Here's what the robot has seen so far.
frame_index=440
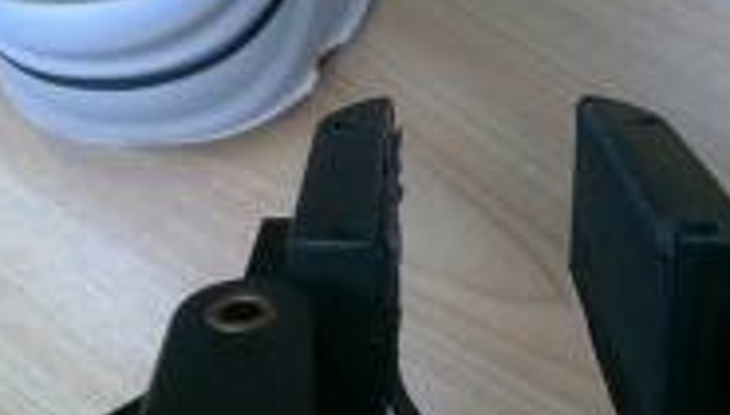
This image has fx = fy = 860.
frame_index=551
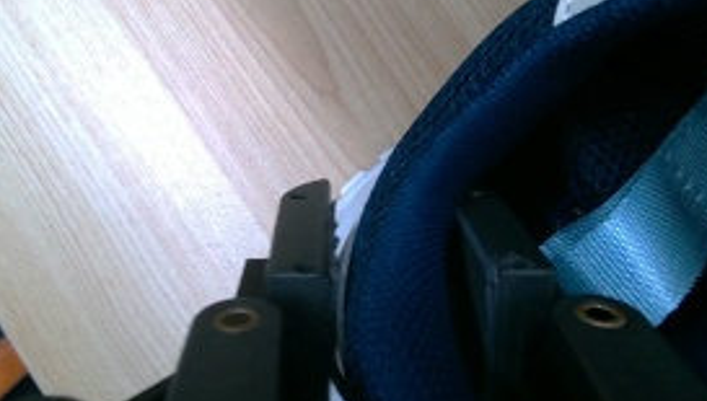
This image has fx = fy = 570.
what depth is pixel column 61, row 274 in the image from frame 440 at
0.181 metres.

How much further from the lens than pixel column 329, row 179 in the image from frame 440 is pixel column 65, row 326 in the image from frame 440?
0.093 metres.

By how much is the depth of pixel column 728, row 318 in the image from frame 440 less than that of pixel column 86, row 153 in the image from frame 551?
0.092 metres.

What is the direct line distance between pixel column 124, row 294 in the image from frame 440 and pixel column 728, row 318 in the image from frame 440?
0.131 metres.

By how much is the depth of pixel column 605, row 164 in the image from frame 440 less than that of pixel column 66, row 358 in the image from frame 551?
0.076 metres.

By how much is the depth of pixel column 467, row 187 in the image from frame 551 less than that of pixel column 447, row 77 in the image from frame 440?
0.081 metres.

